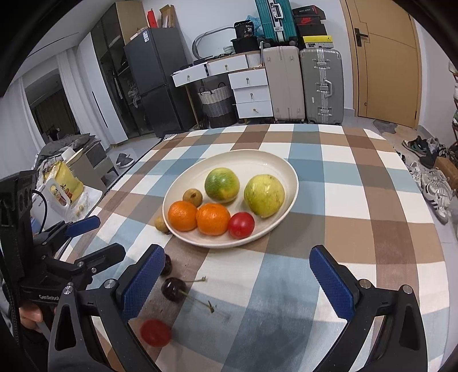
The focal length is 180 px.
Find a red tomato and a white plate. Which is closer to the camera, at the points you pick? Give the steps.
Red tomato: at (240, 227), depth ≈ 20.0 cm
White plate: at (247, 164), depth ≈ 32.8 cm
Compare the depths: 20.0 < 32.8
Answer: red tomato
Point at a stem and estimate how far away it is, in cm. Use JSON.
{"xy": [212, 309], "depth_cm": 16.1}
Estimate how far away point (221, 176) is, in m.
0.236
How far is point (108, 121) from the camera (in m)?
2.466
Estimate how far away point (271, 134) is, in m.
0.431
